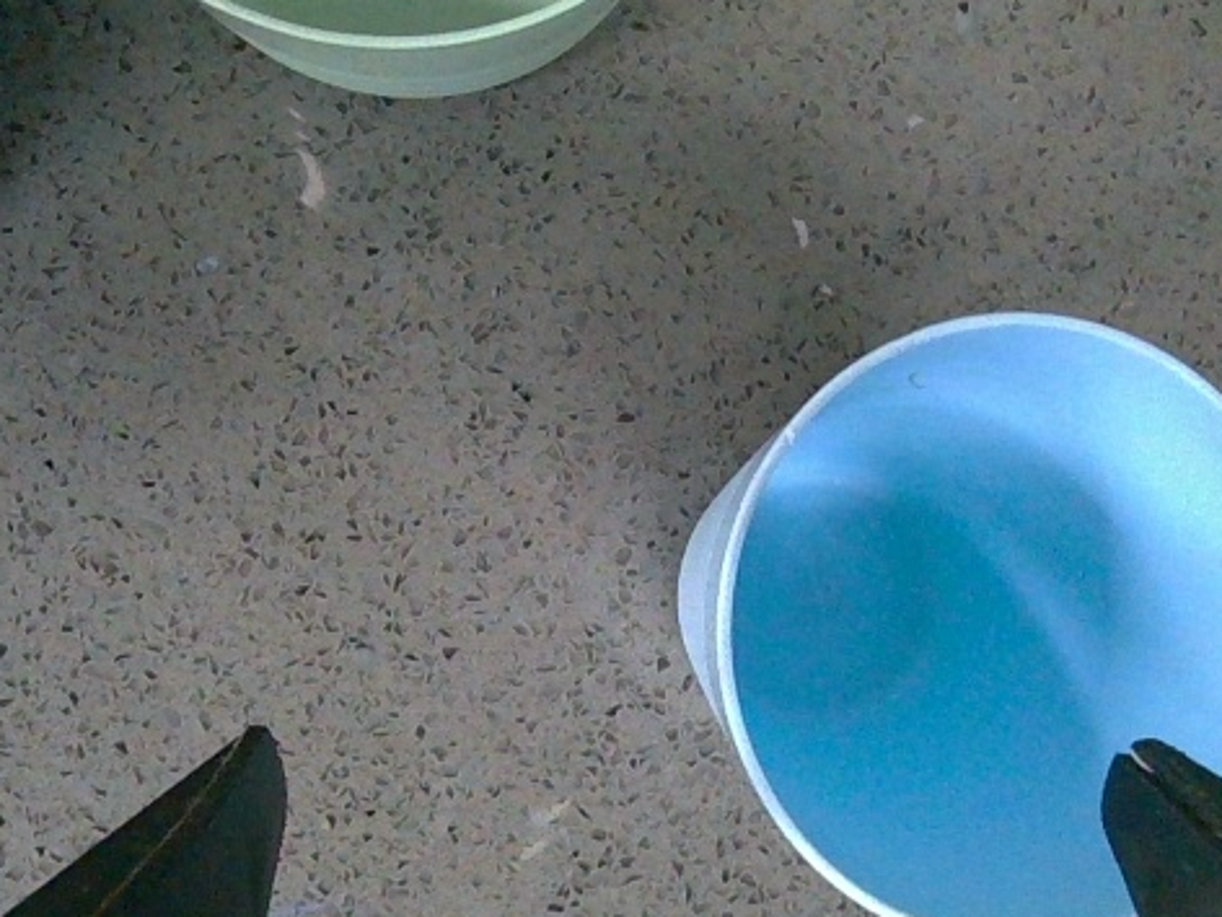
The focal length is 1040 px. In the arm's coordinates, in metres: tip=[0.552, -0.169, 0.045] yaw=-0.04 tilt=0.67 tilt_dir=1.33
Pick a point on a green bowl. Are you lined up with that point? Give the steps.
Green bowl: at (379, 6)
Going straight down, the gripper lands at: (548, 728)
Gap right in the picture ≈ -0.038 m
Gap up in the picture ≈ 0.137 m
Picture right, in the arm's axes = (cos(yaw), sin(yaw)) = (cos(-0.04), sin(-0.04)) = (0.999, -0.040)
Picture up, in the arm's axes = (-sin(yaw), cos(yaw)) = (0.040, 0.999)
Move = gap right × picture right + gap up × picture up = -0.038 × (0.999, -0.040) + 0.137 × (0.040, 0.999) = (-0.032, 0.138) m
Target = tip + move = (0.552, -0.169) + (-0.032, 0.138) = (0.520, -0.031) m
Length of the move = √((-0.032)² + 0.138²) = 0.142 m
Lined up (within 0.02 m)? 0.142 ≥ 0.02, so no
